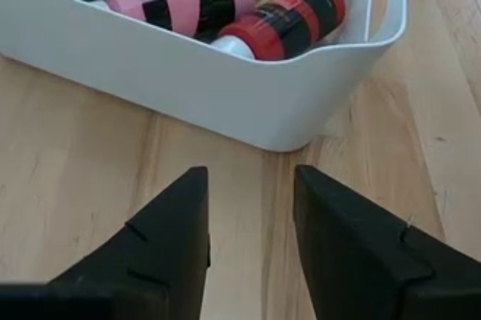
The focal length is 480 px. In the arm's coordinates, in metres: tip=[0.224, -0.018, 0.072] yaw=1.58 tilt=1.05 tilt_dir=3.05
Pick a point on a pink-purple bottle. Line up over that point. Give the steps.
Pink-purple bottle: at (189, 3)
Where the gripper would land: (196, 301)
Gap right in the picture ≈ -0.012 m
Gap up in the picture ≈ 0.127 m
Picture right, in the arm's axes = (cos(yaw), sin(yaw)) = (cos(1.58), sin(1.58)) = (-0.009, 1.000)
Picture up, in the arm's axes = (-sin(yaw), cos(yaw)) = (-1.000, -0.009)
Move = gap right · picture right + gap up · picture up = -0.012 · (-0.009, 1.000) + 0.127 · (-1.000, -0.009) = (-0.127, -0.013) m
Goal = tip + move = (0.224, -0.018) + (-0.127, -0.013) = (0.097, -0.031) m
Length of the move = √((-0.127)² + (-0.013)²) = 0.128 m
Lined up already (within 0.02 m)? 0.128 ≥ 0.02, so no
